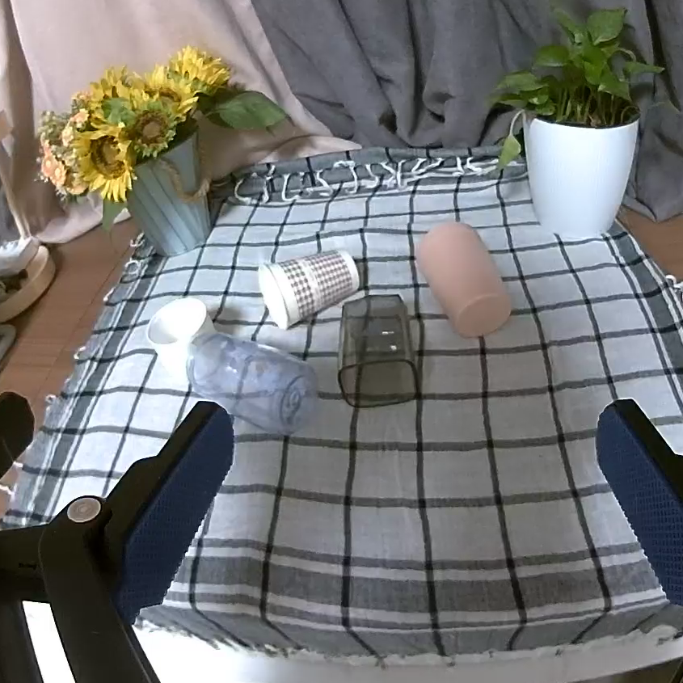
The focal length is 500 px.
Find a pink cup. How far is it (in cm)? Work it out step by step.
Pixel: (453, 258)
Endpoints: (437, 225), (491, 332)
Apparent span = √((491 − 437)² + (332 − 225)²) = 120 px
Real span ≈ 12.3 cm
Depth = focal length × real span / apparent span = 500 × 12.3 / 120 = 51.2 cm
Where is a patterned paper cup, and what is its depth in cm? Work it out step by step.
Pixel: (301, 287)
Endpoints: (264, 300), (356, 265)
Apparent span = √((356 − 264)² + (300 − 265)²) = 98 px
Real span ≈ 10.4 cm
Depth = focal length × real span / apparent span = 500 × 10.4 / 98 = 53.1 cm
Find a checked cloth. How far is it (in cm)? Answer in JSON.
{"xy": [449, 524], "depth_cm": 33.3}
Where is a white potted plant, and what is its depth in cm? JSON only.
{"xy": [575, 90], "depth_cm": 52.8}
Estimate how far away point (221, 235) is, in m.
0.684
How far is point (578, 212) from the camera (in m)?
0.571
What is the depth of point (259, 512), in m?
0.349
